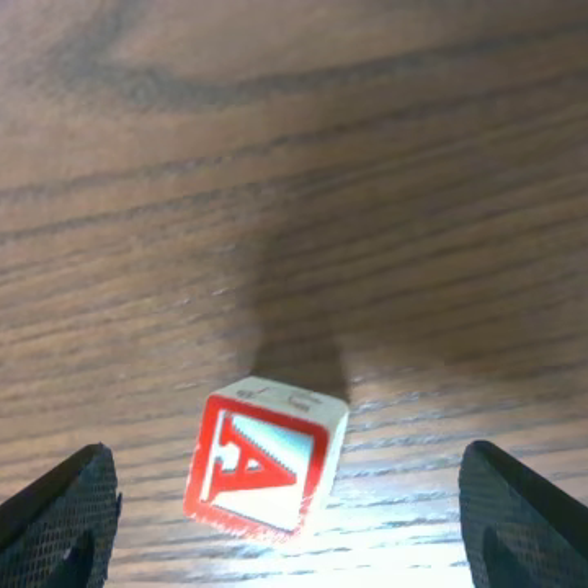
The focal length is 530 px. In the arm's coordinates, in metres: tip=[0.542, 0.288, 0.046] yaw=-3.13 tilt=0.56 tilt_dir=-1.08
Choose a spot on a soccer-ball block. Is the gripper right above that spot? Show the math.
Soccer-ball block: pixel (267, 449)
Where the gripper would land: (308, 458)
Error right in the picture ≈ -0.009 m
Error up in the picture ≈ 0.001 m
Picture right, in the arm's axes = (cos(yaw), sin(yaw)) = (cos(-3.13), sin(-3.13)) = (-1.000, -0.012)
Picture up, in the arm's axes = (-sin(yaw), cos(yaw)) = (0.012, -1.000)
Move = error right × picture right + error up × picture up = -0.009 × (-1.000, -0.012) + 0.001 × (0.012, -1.000) = (0.009, -0.001) m
Goal = tip + move = (0.542, 0.288) + (0.009, -0.001) = (0.551, 0.287) m
Length of the move = √(0.009² + (-0.001)²) = 0.009 m
Lined up (within 0.02 m)? 0.009 < 0.02, so yes
